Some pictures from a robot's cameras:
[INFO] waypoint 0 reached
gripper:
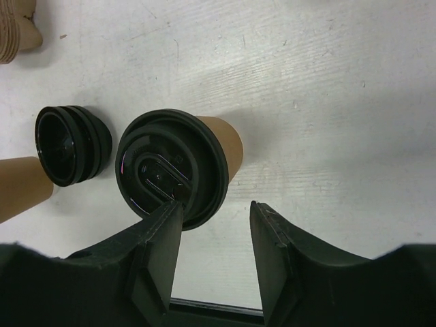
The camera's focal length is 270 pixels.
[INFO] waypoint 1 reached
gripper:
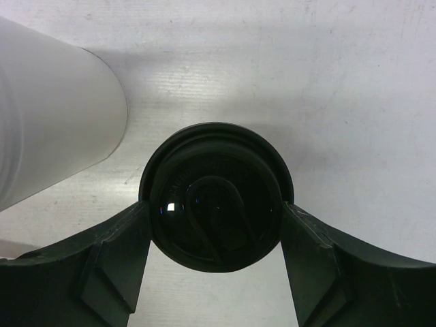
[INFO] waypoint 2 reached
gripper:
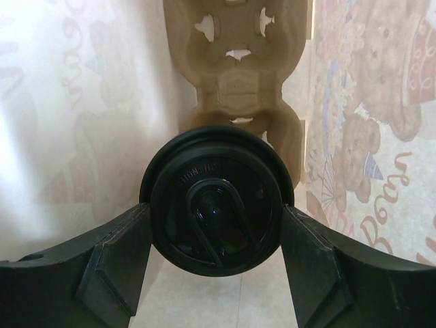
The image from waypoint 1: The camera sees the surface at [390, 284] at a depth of 0.053 m.
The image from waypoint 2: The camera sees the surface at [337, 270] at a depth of 0.075 m.
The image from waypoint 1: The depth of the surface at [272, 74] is 0.227 m.
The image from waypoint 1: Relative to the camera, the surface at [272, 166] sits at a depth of 0.152 m.
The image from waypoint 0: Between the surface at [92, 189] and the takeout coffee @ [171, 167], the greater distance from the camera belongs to the surface at [92, 189].
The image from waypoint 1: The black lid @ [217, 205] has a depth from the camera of 0.145 m.
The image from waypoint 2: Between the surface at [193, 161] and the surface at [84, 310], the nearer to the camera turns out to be the surface at [84, 310].
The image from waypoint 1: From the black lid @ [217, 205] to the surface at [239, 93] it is 0.120 m.
